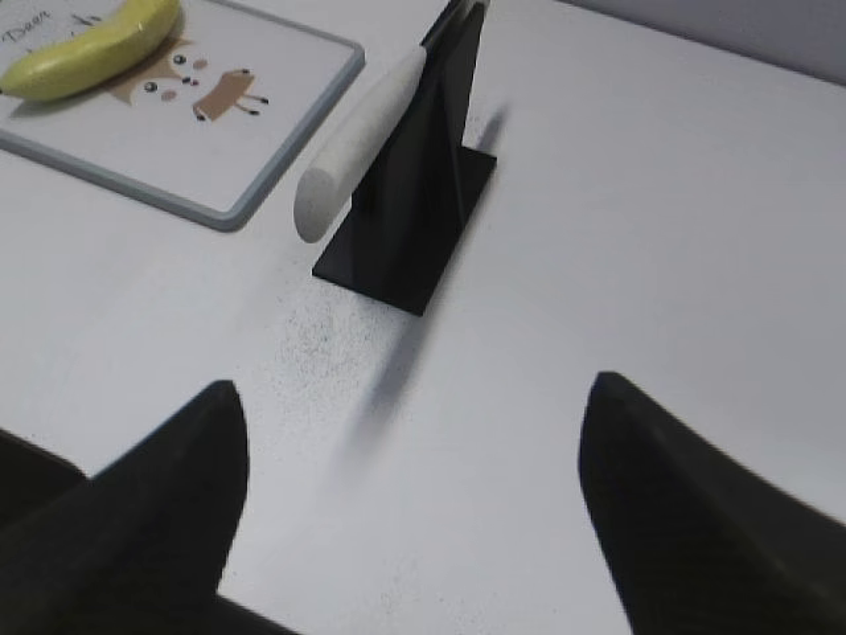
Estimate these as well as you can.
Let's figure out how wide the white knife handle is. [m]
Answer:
Around 0.022 m
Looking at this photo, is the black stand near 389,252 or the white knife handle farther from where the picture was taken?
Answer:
The black stand
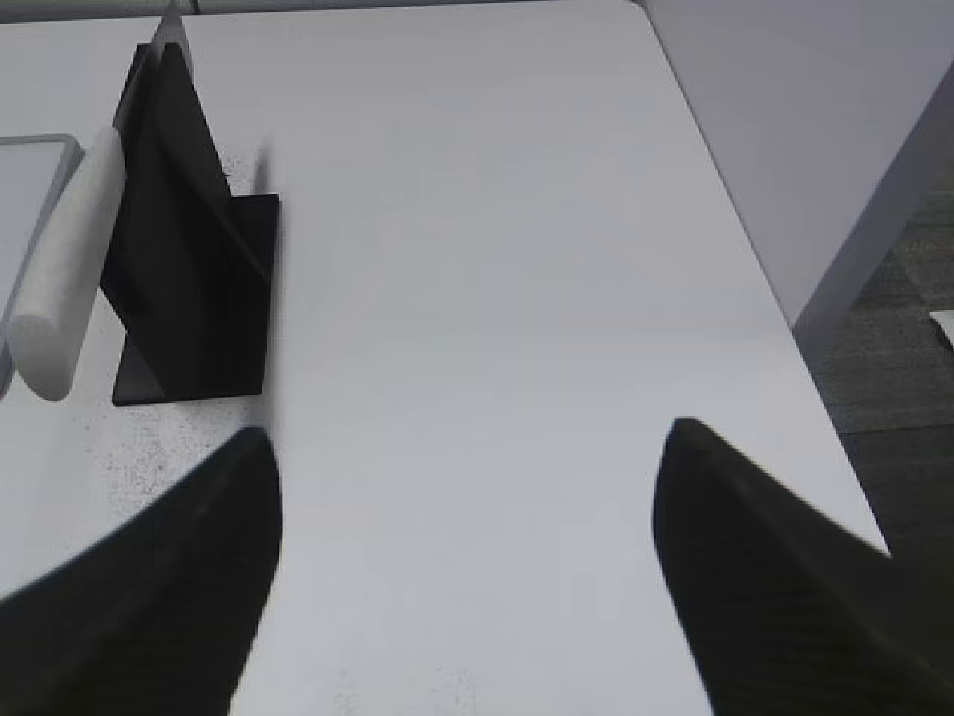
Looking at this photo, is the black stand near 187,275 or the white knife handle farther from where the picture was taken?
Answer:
The black stand
